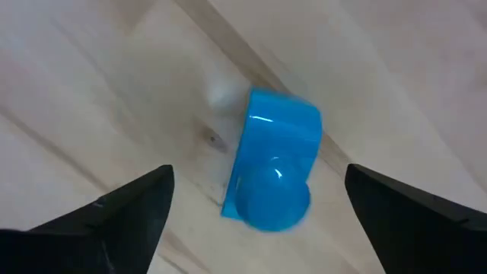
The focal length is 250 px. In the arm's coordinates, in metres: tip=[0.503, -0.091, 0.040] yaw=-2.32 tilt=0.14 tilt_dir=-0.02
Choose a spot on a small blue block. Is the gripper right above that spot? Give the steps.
Small blue block: pixel (274, 171)
Spot straight below the gripper: (266, 177)
Error right in the image ≈ 0.003 m
Error up in the image ≈ 0.010 m
Image right, in the arm's axes = (cos(yaw), sin(yaw)) = (cos(-2.32), sin(-2.32)) = (-0.681, -0.732)
Image up, in the arm's axes = (-sin(yaw), cos(yaw)) = (0.732, -0.681)
Move = error right * image right + error up * image up = 0.003 * (-0.681, -0.732) + 0.010 * (0.732, -0.681) = (0.005, -0.009) m
New position = tip + move = (0.503, -0.091) + (0.005, -0.009) = (0.508, -0.100) m
Length of the move = sqrt(0.005^2 + (-0.009)^2) = 0.010 m
Lined up (within 0.02 m)? 0.010 < 0.02, so yes
